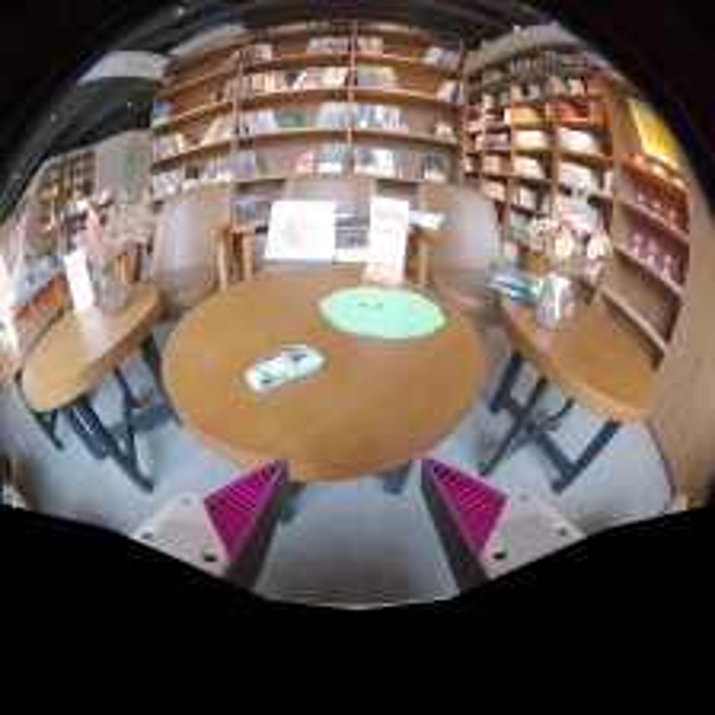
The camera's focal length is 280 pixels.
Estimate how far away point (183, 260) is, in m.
1.130
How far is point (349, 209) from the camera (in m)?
1.162
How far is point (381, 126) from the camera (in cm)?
151.9
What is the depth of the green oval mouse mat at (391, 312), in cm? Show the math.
True size ~ 24.8 cm
Endpoints: (323, 312), (442, 312)
Size in the image = 442 - 323 = 119 px
Distance = focal length * true size / size in the image = 280 * 24.8 / 119 = 58.4 cm
